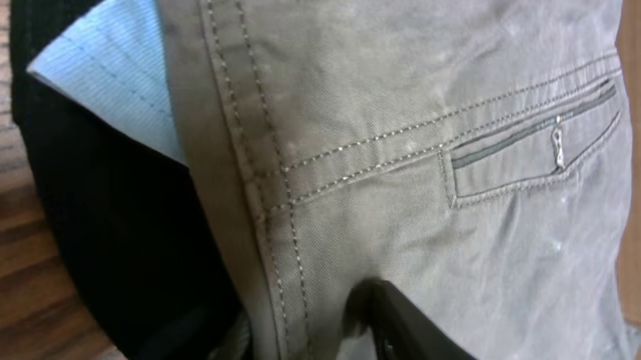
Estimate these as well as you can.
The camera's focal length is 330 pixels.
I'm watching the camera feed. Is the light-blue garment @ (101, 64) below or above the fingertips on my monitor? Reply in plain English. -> The light-blue garment @ (101, 64) appears above the fingertips in the camera image.
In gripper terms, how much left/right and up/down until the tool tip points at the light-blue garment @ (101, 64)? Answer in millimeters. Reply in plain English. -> Slide 53 mm to the left and 64 mm up.
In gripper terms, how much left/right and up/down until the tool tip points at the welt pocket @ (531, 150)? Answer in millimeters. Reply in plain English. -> Slide 88 mm to the right and 26 mm up.
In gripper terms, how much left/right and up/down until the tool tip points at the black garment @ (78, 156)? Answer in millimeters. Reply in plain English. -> Slide 62 mm to the left and 41 mm up.
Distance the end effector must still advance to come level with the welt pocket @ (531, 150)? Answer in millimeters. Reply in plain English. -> Something like 55 mm.
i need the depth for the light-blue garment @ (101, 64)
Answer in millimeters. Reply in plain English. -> I'd say 79 mm.
